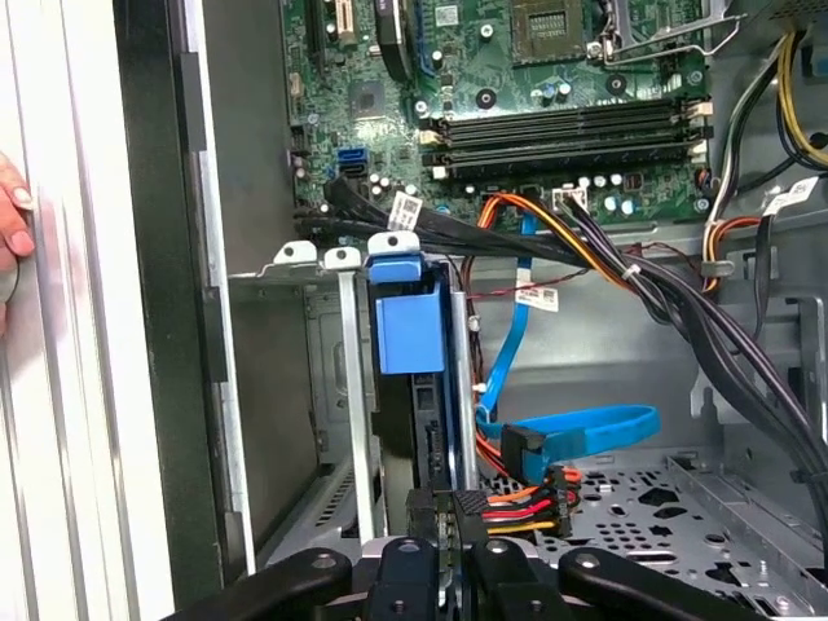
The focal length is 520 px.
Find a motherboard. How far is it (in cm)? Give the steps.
Location: (444, 102)
Edge pixels: (291, 112), (710, 112)
Size in the image = 710 − 291 = 419 px
Physical size ≈ 23.9 cm
Distance from the camera = focal length × physical size / size in the image = 520 × 23.9 / 419 = 29.7 cm
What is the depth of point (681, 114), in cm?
28.4
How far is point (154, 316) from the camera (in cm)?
16.5
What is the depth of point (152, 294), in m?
0.165
